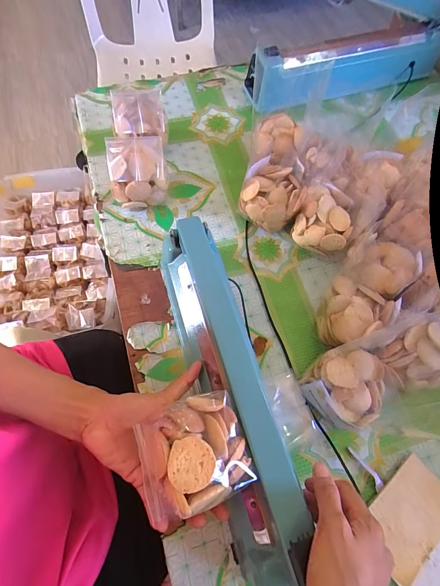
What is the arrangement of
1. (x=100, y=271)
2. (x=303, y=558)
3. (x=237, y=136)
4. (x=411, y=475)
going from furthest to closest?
(x=100, y=271) > (x=237, y=136) > (x=411, y=475) > (x=303, y=558)

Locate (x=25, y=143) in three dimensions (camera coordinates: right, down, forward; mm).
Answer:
(-927, -716, 1483)

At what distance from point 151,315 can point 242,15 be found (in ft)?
5.768

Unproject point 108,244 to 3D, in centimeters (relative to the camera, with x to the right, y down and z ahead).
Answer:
(-17.5, -7.5, 48.5)

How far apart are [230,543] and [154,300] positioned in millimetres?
304

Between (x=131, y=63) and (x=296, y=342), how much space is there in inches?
41.82

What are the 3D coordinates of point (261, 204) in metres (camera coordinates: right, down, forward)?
(0.060, -0.127, 0.444)

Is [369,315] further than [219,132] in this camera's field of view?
No

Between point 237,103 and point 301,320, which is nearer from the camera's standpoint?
point 301,320

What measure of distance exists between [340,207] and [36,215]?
107.3 centimetres

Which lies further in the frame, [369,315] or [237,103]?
[237,103]

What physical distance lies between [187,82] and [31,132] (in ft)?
4.011

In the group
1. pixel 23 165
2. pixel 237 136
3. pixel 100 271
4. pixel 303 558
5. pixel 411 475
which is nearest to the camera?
pixel 303 558

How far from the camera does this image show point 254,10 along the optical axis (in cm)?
148.5

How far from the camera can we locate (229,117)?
1.969 feet

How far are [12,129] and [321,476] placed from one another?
1.886m

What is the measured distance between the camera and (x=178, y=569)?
0.325 m

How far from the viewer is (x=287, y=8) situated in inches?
58.23

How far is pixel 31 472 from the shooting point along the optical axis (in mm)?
289

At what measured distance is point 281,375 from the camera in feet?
1.382

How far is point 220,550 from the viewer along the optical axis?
33.6cm

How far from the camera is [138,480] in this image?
0.294 metres

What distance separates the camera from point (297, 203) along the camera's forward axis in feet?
1.462
